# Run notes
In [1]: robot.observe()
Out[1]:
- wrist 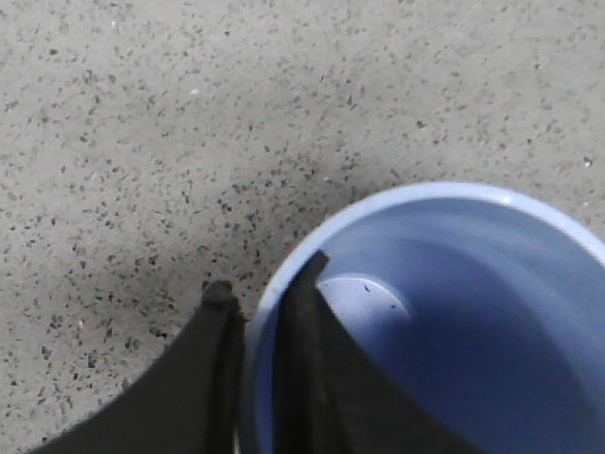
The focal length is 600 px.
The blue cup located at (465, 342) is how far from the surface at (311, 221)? 7.2 cm.
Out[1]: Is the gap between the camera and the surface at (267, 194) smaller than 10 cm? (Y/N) N.
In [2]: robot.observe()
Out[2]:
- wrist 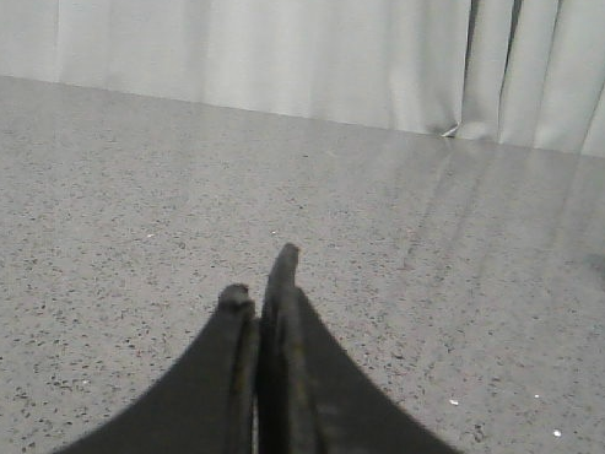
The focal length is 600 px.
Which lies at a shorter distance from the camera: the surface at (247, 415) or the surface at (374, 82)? The surface at (247, 415).
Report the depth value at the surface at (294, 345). 9.3 cm.
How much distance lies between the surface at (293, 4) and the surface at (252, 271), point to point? 47.5 cm.
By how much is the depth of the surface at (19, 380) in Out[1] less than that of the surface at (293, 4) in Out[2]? 52.5 cm.
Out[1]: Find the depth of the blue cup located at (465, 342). 17.6 cm.
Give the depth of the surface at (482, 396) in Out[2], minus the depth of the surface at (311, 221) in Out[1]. 6.6 cm.
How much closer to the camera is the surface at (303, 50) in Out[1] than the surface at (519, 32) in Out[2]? 54.4 cm.
